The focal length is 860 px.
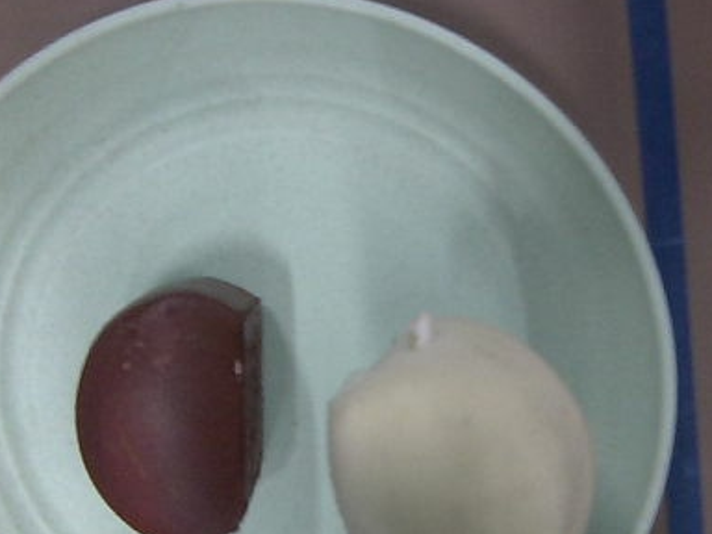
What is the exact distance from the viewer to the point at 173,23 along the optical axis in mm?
209

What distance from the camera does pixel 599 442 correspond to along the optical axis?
219mm

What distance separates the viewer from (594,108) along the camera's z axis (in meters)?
0.22

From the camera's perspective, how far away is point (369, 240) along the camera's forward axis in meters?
0.23

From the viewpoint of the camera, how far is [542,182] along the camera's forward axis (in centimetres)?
21.2

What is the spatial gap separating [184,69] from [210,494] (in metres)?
0.10

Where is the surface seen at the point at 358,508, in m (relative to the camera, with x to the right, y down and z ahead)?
(0.001, 0.047, 0.166)

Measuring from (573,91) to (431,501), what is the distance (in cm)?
11.7

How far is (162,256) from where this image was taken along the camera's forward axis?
0.23 m

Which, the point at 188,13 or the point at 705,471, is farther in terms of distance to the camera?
the point at 705,471

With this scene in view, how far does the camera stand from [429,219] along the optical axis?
0.733ft

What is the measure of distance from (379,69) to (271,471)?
11.1 centimetres

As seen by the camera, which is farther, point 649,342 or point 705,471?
point 705,471

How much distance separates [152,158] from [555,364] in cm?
11.7

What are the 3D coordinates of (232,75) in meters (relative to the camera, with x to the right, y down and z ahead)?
(-0.030, -0.048, 0.219)

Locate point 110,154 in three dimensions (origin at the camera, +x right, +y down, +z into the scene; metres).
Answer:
(-0.062, -0.028, 0.225)

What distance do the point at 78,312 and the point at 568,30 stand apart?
14.8 cm

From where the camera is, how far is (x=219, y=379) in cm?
19.7

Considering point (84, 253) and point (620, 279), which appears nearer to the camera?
point (620, 279)

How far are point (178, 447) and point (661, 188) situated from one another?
137 millimetres

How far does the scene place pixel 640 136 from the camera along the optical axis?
0.22 m
